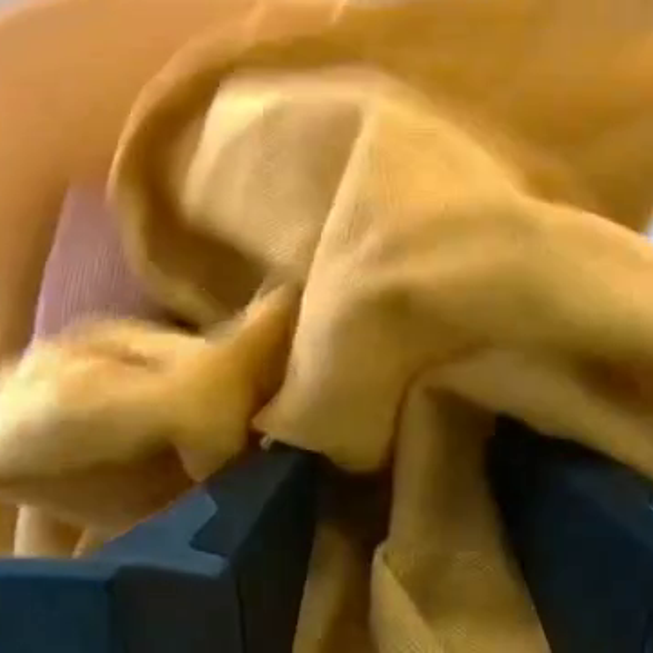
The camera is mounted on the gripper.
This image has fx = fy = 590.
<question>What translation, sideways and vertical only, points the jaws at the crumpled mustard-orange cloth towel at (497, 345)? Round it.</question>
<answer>Right: 0 inches, up: 1 inch.</answer>
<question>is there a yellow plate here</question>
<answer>Nope.</answer>
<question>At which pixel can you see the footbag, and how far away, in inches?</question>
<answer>I can't find the footbag in this picture.</answer>
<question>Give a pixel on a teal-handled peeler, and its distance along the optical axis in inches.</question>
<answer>I don't see any teal-handled peeler in this image.</answer>
